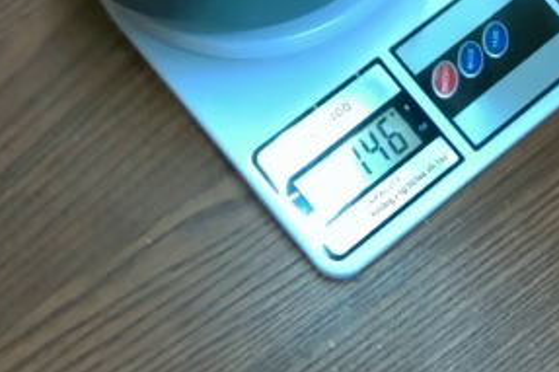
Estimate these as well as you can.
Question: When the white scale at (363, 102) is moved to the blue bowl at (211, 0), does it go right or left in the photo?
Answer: Left.

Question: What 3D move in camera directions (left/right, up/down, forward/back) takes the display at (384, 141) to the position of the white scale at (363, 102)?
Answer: Left: 9 millimeters, up: 16 millimeters, back: 0 millimeters.

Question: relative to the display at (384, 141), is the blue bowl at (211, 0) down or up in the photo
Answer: Up.

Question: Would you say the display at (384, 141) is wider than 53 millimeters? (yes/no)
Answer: No.

